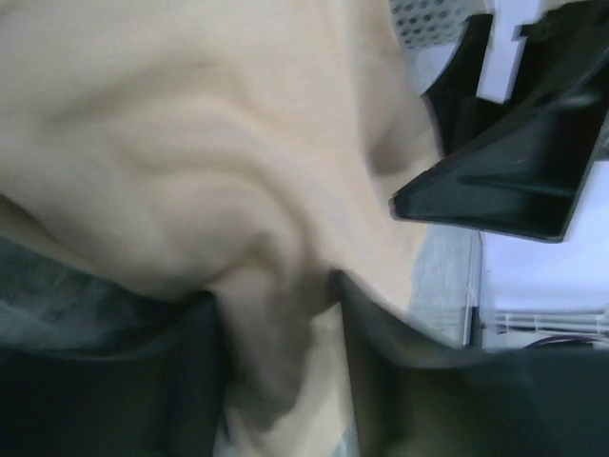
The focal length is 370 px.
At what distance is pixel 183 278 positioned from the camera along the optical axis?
0.115 metres

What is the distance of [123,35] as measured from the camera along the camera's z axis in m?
0.103

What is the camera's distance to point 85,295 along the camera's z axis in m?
0.104

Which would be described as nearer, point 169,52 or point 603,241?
point 169,52

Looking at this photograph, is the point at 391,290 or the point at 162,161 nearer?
the point at 162,161

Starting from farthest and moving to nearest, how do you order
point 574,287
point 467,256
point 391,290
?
point 574,287, point 467,256, point 391,290

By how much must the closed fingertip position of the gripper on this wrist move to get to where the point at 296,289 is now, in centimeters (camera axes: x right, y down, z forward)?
(0.3, 0.5, -0.3)

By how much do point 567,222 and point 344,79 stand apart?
129 millimetres

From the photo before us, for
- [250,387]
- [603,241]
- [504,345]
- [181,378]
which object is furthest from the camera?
[504,345]

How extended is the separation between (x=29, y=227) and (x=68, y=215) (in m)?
0.010

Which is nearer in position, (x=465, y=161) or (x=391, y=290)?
(x=465, y=161)

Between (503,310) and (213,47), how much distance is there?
0.887 metres

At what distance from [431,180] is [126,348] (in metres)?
0.149

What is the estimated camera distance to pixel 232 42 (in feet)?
0.451

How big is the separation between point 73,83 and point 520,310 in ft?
3.040

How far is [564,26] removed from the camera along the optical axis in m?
0.180

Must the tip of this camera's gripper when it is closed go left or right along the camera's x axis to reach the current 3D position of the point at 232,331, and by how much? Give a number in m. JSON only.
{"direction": "left", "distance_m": 0.018}

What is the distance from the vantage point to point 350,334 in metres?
0.113

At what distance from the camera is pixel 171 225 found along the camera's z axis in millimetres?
109

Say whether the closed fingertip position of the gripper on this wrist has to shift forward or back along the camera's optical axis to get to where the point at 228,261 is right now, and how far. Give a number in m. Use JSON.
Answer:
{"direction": "back", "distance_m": 0.023}

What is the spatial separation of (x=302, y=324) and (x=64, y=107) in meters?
0.106

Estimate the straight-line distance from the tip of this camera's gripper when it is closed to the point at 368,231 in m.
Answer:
0.059

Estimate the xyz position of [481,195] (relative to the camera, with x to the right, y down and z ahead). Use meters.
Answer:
(0.085, -0.017, 0.177)

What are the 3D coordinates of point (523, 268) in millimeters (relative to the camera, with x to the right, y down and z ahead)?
(443, 74, 741)

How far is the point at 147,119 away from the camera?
109mm

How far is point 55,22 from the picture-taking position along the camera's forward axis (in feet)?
0.300

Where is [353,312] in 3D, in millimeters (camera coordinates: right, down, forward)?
(14, 23, 107)
